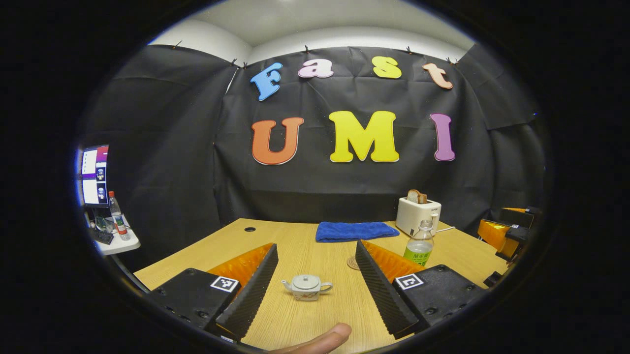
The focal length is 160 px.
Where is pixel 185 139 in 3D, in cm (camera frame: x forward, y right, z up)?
(62.7, -71.3, 26.2)

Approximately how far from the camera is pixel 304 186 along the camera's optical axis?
758 mm

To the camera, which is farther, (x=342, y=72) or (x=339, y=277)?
(x=342, y=72)

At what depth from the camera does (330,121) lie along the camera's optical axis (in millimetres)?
740

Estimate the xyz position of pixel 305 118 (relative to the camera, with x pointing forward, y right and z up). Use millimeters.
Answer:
(777, -45, 379)

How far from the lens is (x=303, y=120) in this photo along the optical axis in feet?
2.549

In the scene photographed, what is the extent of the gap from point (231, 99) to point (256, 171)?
25.11 inches

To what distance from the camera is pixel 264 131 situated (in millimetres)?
819

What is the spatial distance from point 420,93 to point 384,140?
449mm

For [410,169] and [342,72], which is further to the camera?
[342,72]

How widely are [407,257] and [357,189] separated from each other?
491 millimetres

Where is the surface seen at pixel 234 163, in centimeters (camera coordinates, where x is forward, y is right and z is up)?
(81.8, -45.8, 11.4)

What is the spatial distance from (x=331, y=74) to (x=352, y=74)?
12.7 centimetres

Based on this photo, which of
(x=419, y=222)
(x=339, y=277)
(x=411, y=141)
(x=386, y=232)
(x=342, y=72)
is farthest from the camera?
(x=342, y=72)

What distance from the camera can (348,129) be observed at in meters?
0.719

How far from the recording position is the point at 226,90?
2.752 ft

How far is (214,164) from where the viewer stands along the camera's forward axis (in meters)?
0.828

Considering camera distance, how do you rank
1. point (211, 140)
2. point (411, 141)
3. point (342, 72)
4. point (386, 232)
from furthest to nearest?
point (211, 140), point (342, 72), point (411, 141), point (386, 232)

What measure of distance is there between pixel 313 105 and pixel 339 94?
0.538 ft

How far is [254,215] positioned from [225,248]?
0.382 meters

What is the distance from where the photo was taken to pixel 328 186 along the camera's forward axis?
2.413ft

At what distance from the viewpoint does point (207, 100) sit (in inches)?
28.41

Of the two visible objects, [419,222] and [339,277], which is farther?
[419,222]
